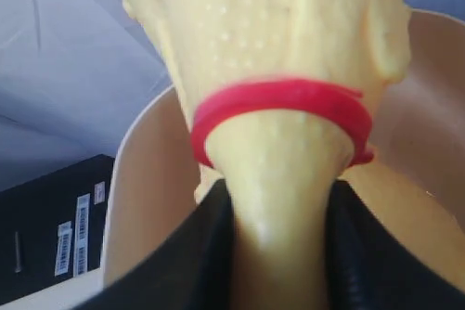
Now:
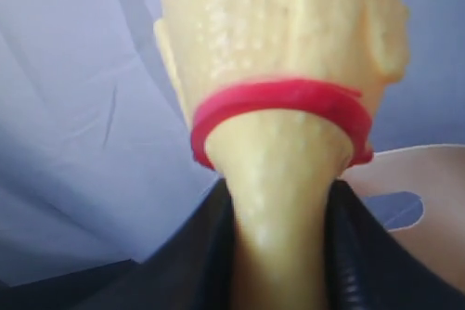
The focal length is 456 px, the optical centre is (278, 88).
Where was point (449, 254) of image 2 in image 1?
[385, 116]
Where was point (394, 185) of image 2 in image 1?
hidden
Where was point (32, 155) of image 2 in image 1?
out of view
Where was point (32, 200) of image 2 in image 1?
out of view
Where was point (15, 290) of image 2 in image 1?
out of view
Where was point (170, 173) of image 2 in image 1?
[117, 71]
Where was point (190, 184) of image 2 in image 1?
[141, 79]
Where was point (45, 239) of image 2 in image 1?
[13, 148]
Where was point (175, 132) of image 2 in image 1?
[113, 29]
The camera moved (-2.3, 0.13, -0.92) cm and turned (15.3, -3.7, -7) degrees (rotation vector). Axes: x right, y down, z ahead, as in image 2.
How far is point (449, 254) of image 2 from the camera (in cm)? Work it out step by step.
Match in image 1: (385, 116)
Lens distortion: small
With the camera's turn undone = (385, 116) rotated by (-15.3, 3.7, 7) degrees = (412, 261)
Parallax in x = 412 - 449 = -37 px
Pixels from centre = 412 - 278 = 134 px
Depth = (focal length × move right - pixels from centre × move ahead) / parallax = (456 × (-2.3) - 134 × (-0.92)) / (-37) = (-1048.8 - (-123.28)) / (-37) = -925.52 / (-37) = 25.0 cm
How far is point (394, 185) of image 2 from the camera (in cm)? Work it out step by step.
Match in image 1: hidden, so can't triangulate
Estimated depth ≈ 25.1 cm
